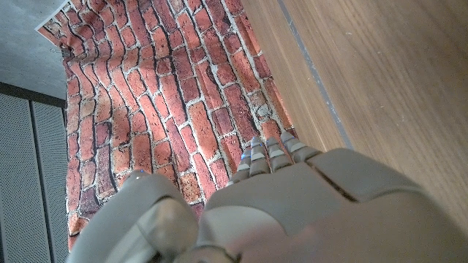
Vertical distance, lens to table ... 140 millimetres
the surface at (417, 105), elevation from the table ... 0 millimetres
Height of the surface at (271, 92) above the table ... 25 millimetres
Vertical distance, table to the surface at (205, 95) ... 242 millimetres
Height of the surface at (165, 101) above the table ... 389 millimetres
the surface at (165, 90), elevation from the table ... 375 millimetres
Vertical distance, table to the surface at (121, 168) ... 598 millimetres
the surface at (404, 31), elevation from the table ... 0 millimetres
